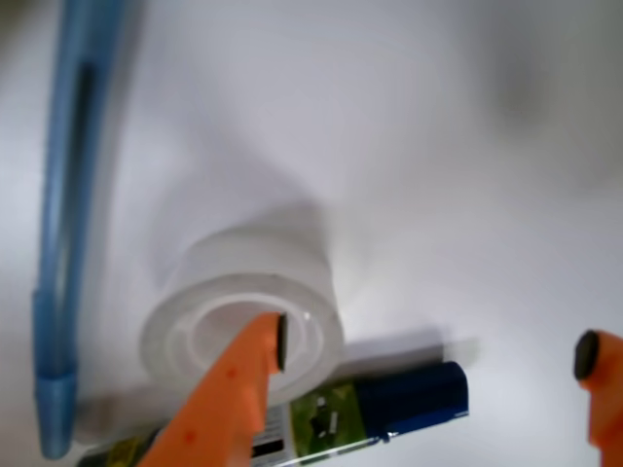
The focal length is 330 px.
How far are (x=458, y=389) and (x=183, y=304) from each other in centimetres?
8.7

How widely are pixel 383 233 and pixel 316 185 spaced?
2.2cm

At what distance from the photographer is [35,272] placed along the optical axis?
78 mm

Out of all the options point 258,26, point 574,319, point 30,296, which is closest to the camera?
point 258,26

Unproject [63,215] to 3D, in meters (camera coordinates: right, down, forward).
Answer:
(-0.052, -0.005, 0.067)

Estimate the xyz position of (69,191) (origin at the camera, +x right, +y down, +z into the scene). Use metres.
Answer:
(-0.049, -0.009, 0.065)

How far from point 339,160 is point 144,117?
1.58 inches

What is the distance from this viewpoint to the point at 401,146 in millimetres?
76

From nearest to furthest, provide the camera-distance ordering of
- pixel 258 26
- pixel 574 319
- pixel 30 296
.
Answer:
1. pixel 258 26
2. pixel 30 296
3. pixel 574 319

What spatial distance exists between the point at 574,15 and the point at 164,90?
8.4 centimetres

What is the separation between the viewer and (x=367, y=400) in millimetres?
103

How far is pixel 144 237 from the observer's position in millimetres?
78

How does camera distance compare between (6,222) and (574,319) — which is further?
(574,319)

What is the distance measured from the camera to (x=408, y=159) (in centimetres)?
7.8

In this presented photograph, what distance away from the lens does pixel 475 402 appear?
13.4cm

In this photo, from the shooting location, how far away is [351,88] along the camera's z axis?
6.8cm

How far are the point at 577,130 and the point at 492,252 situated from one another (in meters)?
0.04

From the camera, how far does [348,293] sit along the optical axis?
9.5cm

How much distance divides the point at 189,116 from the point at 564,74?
81 millimetres

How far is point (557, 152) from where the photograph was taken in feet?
0.27

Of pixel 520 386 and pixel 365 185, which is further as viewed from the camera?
pixel 520 386

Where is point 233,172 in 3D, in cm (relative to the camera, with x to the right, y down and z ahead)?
(-2.0, -1.5, 7.3)
